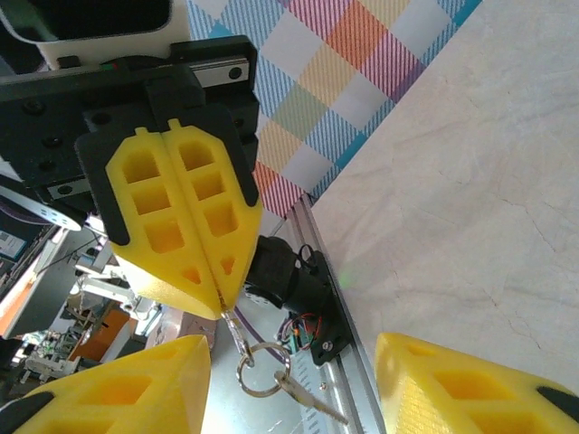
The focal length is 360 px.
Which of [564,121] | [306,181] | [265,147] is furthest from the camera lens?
[306,181]

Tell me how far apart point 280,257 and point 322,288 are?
0.291 feet

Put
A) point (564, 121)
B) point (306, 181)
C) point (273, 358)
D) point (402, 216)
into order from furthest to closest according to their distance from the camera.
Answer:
1. point (306, 181)
2. point (273, 358)
3. point (402, 216)
4. point (564, 121)

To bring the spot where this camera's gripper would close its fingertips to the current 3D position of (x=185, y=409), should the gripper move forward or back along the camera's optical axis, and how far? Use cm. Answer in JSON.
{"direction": "back", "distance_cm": 1.7}

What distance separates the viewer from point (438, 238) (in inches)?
16.44

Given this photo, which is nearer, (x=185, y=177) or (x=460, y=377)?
(x=460, y=377)

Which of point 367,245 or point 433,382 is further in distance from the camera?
point 367,245

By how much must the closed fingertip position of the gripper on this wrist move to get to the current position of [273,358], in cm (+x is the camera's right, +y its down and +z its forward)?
(-2.0, 19.4, 48.5)

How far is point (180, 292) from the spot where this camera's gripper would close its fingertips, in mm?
40

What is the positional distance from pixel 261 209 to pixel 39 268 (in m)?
0.985

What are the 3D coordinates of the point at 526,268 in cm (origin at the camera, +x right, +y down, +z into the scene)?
(21.7, 4.5, 31.7)

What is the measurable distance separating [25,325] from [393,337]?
115.0 centimetres

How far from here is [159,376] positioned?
0.070 metres

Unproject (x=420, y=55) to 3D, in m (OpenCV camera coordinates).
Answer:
(0.264, -0.318, 0.689)

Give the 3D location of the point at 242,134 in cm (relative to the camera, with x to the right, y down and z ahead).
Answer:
(-2.0, -4.0, 17.1)

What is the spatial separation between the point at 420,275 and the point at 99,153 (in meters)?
0.382

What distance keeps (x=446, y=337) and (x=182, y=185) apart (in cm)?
32.8

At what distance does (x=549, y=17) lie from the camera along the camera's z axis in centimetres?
44.1

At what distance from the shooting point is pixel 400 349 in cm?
7.9

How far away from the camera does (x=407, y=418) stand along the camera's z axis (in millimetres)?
70

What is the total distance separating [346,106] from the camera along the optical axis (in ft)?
2.360

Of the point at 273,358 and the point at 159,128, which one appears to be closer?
the point at 159,128

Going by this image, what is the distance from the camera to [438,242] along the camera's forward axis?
0.414 meters

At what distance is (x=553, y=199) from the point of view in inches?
12.85

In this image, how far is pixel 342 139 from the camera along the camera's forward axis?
0.754m

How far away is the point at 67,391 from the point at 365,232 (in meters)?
0.502

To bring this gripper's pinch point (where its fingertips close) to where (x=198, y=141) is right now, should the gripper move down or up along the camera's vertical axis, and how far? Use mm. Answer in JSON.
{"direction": "up", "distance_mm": 61}
